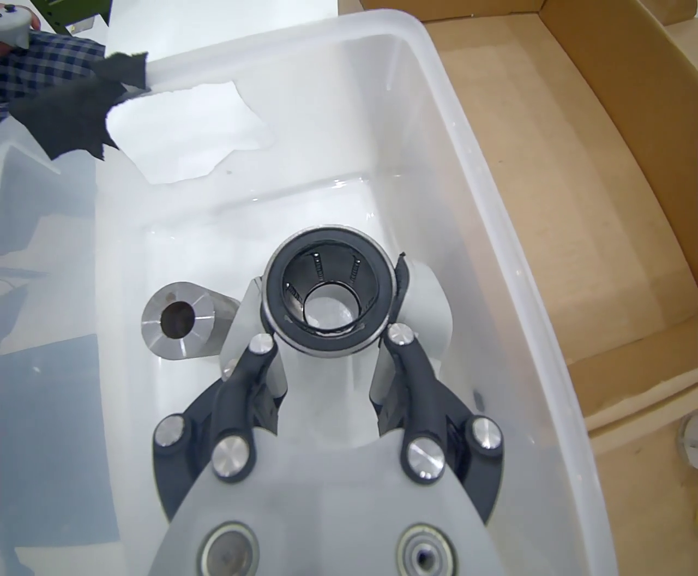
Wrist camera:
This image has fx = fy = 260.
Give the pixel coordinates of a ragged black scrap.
71,109
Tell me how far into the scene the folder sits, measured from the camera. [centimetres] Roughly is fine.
Not in view
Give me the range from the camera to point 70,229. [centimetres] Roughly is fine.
17 centimetres
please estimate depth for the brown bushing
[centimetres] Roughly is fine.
No brown bushing visible
